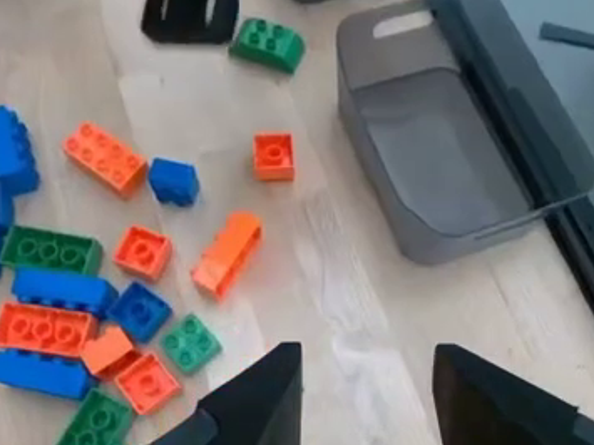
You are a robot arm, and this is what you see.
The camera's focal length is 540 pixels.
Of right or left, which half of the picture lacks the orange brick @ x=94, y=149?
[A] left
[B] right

[B] right

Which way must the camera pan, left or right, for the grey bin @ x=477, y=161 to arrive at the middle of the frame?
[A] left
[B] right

[B] right

